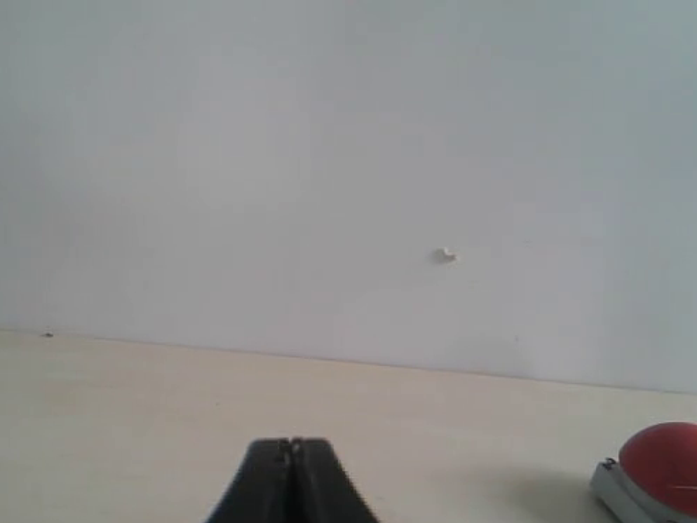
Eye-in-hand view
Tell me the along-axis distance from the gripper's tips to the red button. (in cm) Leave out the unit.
29.5
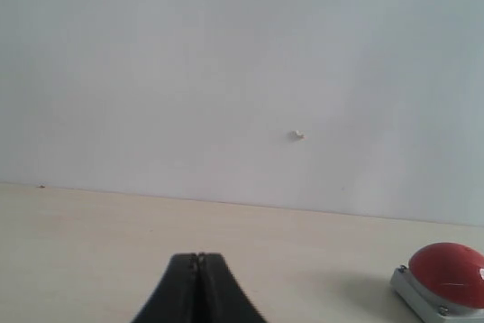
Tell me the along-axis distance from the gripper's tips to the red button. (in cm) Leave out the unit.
29.5
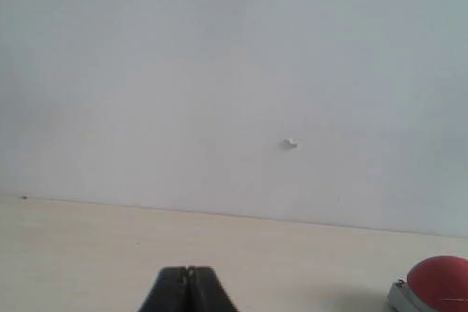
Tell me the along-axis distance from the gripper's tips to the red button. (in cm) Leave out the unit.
29.5
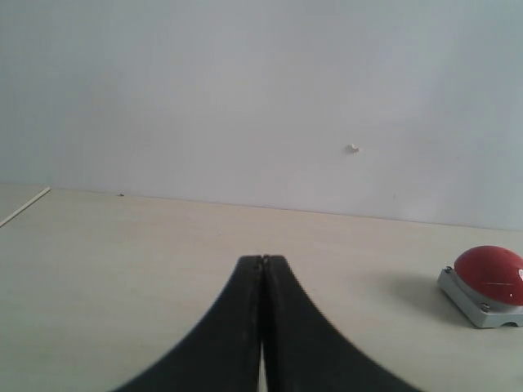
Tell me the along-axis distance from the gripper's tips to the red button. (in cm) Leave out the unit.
29.5
